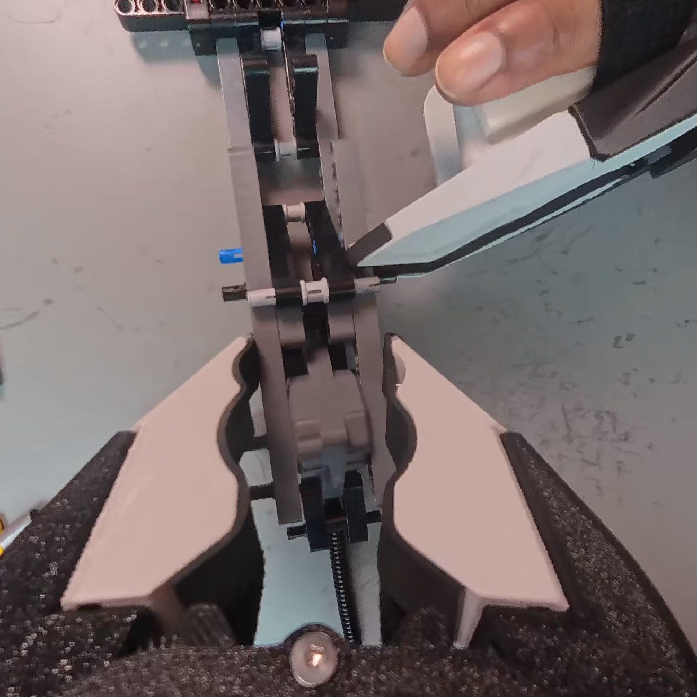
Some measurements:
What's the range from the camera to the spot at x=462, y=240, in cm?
approx. 13.0 centimeters
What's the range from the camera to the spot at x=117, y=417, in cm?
approx. 16.6 centimeters
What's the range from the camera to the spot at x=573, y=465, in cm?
approx. 20.5 centimeters
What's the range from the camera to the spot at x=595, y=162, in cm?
approx. 11.2 centimeters
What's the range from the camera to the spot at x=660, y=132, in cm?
approx. 10.7 centimeters
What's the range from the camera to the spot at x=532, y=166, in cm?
approx. 11.4 centimeters
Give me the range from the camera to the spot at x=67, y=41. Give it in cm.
approx. 15.9 centimeters
